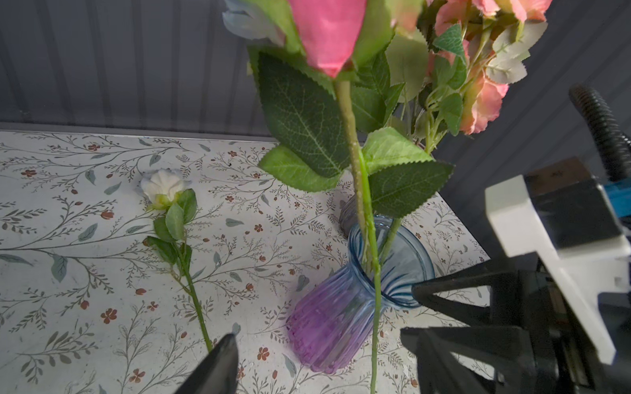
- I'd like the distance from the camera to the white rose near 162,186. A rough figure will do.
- 433 millimetres
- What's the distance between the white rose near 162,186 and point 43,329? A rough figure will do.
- 204 millimetres
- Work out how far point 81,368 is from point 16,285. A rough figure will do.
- 128 millimetres
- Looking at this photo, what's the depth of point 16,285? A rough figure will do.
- 335 millimetres
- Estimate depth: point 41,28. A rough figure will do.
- 419 millimetres
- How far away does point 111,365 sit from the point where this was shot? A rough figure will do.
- 318 millimetres
